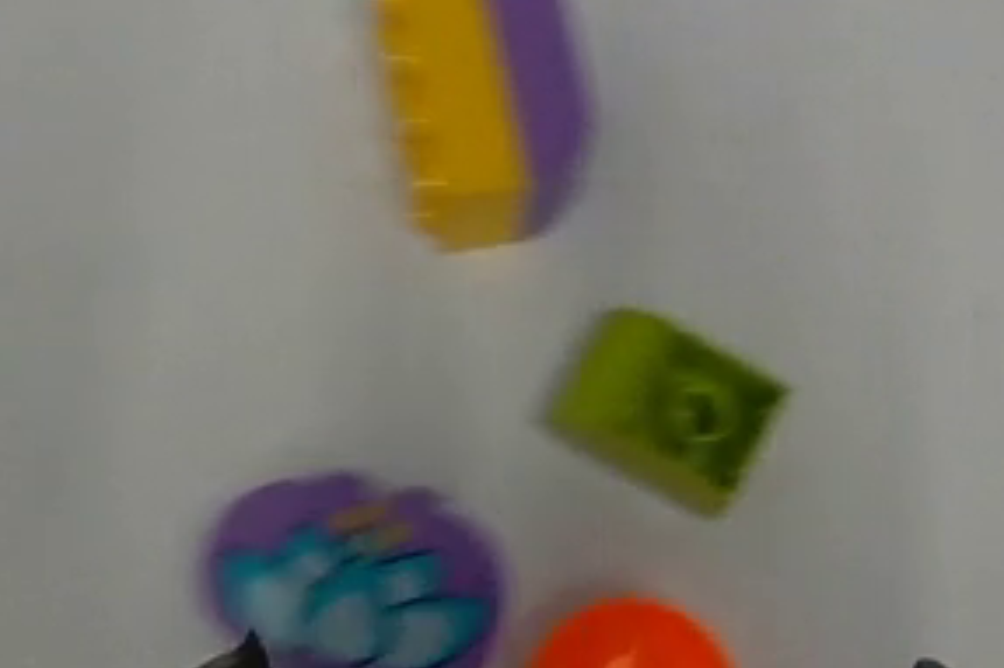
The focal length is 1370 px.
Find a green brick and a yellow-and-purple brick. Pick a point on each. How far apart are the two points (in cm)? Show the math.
Green brick: pixel (669, 407), depth ≈ 31.1 cm
Yellow-and-purple brick: pixel (481, 92), depth ≈ 31.1 cm
Gap across the image ≈ 8.4 cm
Depth gap = 31.1 − 31.1 = 0.0 cm
Straight-line distance = √(gap across the image² + depth gap²) = √(8.4² + 0.0²) = 8.4 cm
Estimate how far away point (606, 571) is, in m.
0.321
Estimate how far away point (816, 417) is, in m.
0.337
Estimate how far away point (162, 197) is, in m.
0.327
